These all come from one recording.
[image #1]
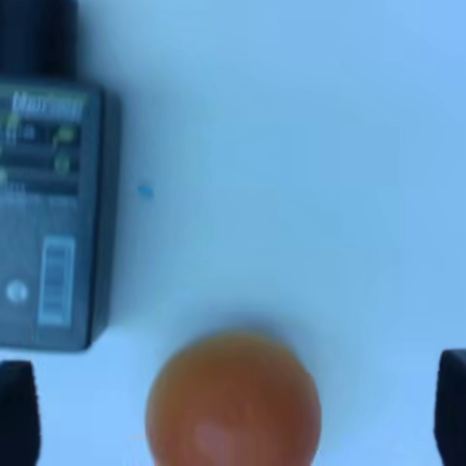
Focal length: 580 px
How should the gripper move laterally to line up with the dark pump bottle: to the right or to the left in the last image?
Left.
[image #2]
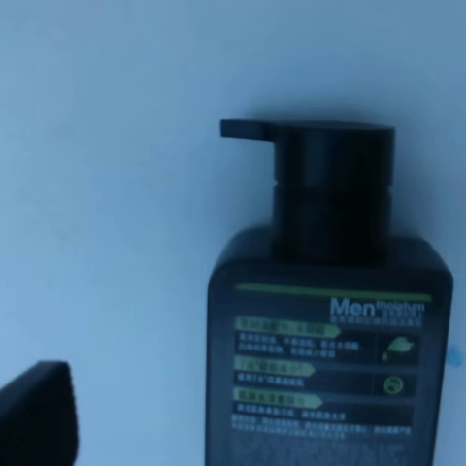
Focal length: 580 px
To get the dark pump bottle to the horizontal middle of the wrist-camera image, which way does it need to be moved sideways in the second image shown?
Left.
